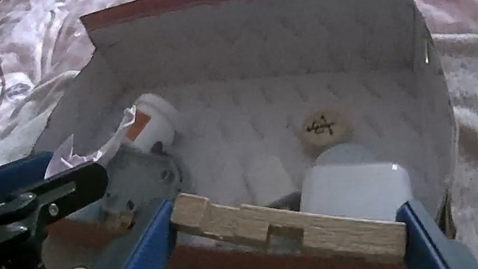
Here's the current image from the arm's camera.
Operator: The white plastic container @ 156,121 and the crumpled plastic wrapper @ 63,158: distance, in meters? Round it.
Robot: 0.08 m.
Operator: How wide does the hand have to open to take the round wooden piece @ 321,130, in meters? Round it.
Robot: 0.03 m.
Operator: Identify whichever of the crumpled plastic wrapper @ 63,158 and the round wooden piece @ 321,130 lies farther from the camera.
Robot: The round wooden piece.
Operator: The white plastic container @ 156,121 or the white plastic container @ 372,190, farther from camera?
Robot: The white plastic container @ 156,121.
